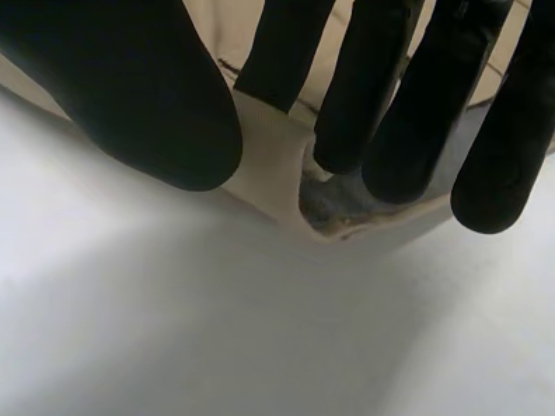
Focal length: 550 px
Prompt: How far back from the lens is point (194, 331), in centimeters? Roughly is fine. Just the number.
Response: 15

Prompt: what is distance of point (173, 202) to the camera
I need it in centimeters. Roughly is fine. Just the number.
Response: 18

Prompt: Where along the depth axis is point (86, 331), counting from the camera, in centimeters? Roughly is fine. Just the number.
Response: 14

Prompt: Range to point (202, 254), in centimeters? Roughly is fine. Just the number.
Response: 17

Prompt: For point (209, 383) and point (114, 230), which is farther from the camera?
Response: point (114, 230)

